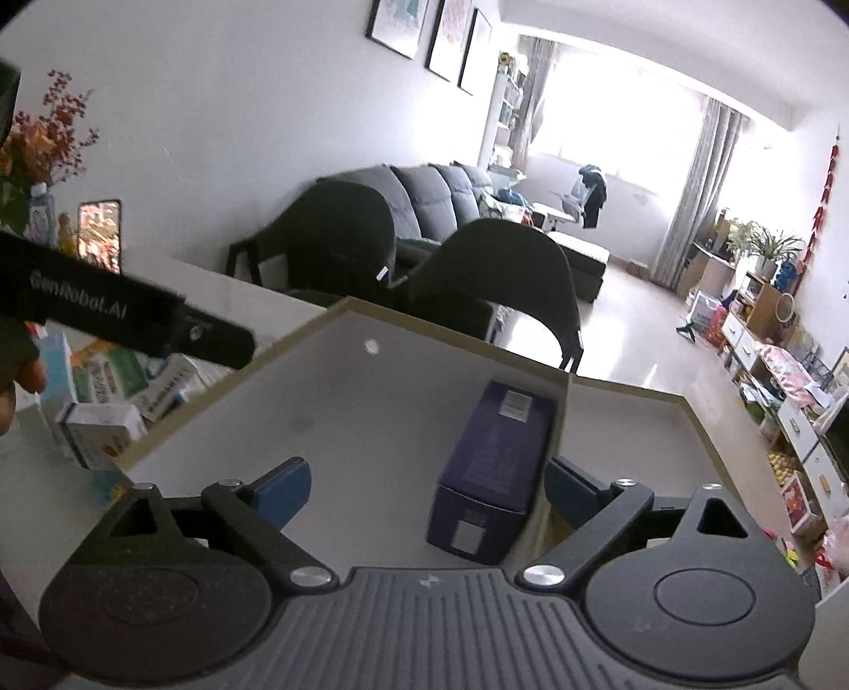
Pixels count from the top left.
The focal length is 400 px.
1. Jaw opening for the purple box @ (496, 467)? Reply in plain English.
Side to side, the width of the purple box @ (496, 467) is about 68 mm.
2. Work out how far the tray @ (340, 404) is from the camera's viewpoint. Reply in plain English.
The tray @ (340, 404) has a depth from the camera of 429 mm.
